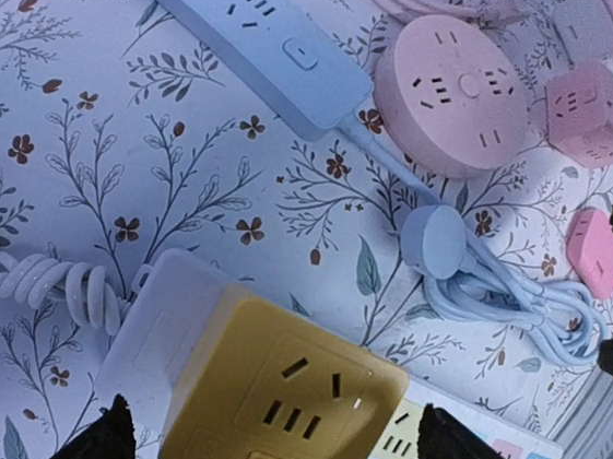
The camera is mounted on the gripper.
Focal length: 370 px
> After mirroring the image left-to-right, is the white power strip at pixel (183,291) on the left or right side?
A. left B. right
B
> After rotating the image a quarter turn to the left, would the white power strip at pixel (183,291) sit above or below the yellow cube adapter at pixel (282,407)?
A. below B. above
A
